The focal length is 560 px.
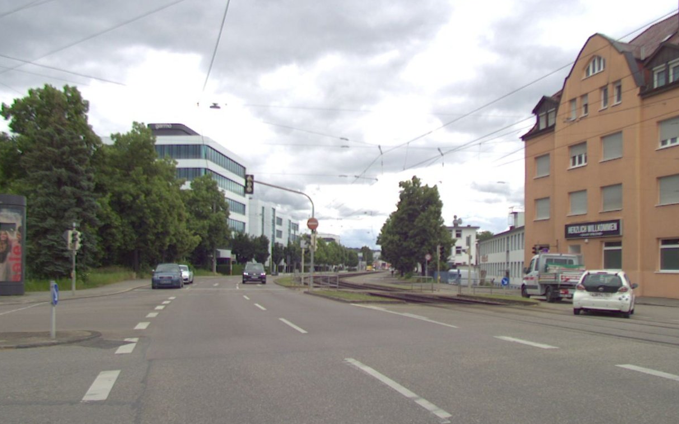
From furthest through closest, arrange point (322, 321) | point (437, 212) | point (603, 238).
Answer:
point (437, 212), point (603, 238), point (322, 321)

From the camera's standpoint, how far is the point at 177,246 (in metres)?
63.6

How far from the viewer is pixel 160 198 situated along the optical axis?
49.4m

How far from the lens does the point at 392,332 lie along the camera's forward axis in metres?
10.2

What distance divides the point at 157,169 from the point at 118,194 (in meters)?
4.33

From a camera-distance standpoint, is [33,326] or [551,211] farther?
[551,211]

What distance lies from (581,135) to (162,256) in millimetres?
42022

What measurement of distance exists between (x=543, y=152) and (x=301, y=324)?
35674mm

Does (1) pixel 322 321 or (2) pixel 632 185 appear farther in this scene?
(2) pixel 632 185

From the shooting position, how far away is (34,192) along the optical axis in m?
32.8

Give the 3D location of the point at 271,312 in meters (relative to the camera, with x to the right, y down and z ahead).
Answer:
(-1.87, 2.66, 15.01)

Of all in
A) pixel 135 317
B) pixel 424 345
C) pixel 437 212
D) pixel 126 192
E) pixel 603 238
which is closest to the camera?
pixel 424 345

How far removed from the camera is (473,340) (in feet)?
29.5

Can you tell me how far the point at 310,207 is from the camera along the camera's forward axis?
30407 mm

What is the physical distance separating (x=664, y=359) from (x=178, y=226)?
62.1 m

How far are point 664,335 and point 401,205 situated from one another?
6142 centimetres

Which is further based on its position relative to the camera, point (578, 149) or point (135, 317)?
point (578, 149)

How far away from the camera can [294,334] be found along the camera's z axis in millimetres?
9917

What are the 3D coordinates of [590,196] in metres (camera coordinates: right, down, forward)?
(16.35, -0.95, 37.11)

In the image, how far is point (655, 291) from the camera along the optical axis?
32056 millimetres

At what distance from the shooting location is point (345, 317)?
13152 millimetres

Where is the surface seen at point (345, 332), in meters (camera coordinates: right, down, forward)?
(0.11, 2.20, 10.30)

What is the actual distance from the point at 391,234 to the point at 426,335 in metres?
62.6
